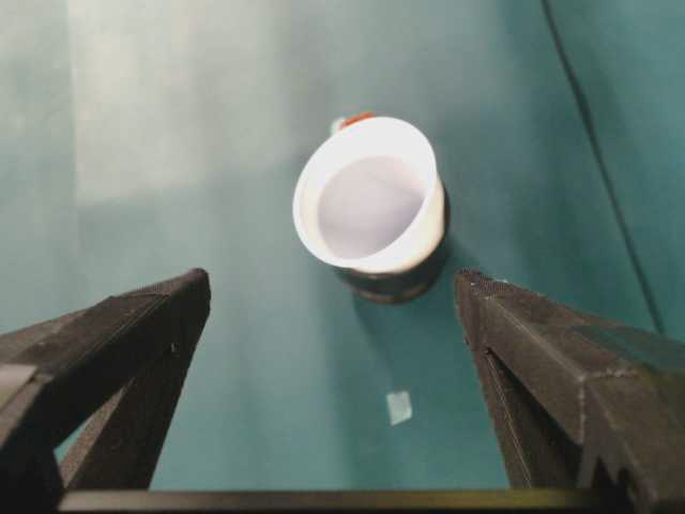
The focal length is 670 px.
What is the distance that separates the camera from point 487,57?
0.45 m

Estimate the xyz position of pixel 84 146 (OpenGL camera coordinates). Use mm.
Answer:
(-194, 101, -474)

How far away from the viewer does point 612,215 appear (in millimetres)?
403

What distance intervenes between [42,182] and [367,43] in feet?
0.82

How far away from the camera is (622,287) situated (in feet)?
1.27

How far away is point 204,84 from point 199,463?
263mm

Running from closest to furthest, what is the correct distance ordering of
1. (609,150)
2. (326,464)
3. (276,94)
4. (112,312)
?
(112,312)
(326,464)
(609,150)
(276,94)

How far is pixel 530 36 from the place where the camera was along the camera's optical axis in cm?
45.1

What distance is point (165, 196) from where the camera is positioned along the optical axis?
0.45 m

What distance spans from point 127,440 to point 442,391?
0.983ft

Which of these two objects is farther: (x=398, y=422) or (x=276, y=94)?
(x=276, y=94)

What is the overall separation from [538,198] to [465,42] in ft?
0.42

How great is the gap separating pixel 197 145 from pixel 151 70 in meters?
0.08

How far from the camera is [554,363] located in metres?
0.07

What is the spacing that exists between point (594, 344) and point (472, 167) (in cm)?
36.1

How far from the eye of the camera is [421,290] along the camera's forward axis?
0.40m

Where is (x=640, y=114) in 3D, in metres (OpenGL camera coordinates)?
(0.180, 0.111, -0.422)

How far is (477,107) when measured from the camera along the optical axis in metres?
0.44

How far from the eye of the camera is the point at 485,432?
14.67 inches

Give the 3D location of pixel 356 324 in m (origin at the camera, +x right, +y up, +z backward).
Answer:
(0.000, -0.022, -0.403)

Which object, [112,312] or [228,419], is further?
[228,419]

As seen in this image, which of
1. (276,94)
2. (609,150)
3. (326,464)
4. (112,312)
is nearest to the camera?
(112,312)

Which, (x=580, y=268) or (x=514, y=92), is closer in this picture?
(x=580, y=268)
